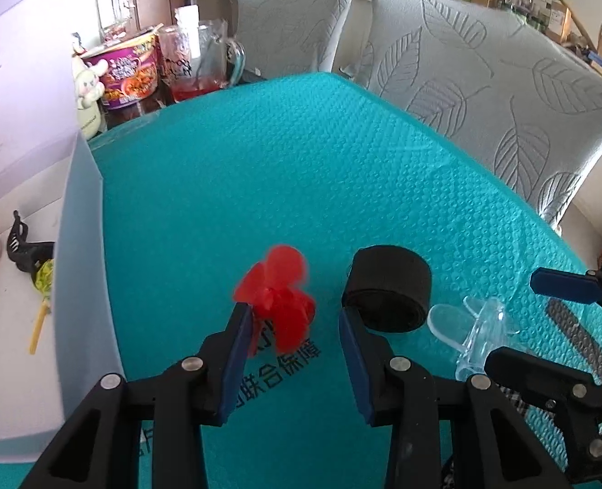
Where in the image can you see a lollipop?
[42, 285]

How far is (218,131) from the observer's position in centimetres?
23.8

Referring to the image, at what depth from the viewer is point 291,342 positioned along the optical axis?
0.122 metres

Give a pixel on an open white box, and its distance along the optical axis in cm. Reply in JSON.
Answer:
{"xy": [81, 295], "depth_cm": 10.2}

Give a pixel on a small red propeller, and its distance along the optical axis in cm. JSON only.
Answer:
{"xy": [281, 299], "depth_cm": 11.9}

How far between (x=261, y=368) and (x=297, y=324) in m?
0.030

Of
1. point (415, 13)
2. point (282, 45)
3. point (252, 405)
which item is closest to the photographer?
point (252, 405)

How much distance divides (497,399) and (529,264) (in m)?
0.165

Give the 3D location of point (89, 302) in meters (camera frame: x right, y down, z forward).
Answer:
(-0.106, 0.030, 0.109)

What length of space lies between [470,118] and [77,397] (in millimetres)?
474

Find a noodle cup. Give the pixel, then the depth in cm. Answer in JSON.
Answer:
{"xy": [127, 75], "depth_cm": 29.1}

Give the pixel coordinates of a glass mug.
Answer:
(198, 62)

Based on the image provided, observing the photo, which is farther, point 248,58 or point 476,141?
point 248,58

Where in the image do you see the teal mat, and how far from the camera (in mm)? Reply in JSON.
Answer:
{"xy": [295, 166], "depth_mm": 211}

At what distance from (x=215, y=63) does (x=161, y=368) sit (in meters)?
0.316

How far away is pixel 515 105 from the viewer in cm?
26.7

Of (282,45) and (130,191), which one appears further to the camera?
(282,45)

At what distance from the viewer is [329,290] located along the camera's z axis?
15.1 centimetres

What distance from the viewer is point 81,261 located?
11.5 centimetres

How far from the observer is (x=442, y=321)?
5.38 inches

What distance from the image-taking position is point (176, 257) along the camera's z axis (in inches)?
6.25

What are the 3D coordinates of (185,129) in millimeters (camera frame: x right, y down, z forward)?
(-113, -112, 241)

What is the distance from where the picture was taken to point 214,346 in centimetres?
8.7
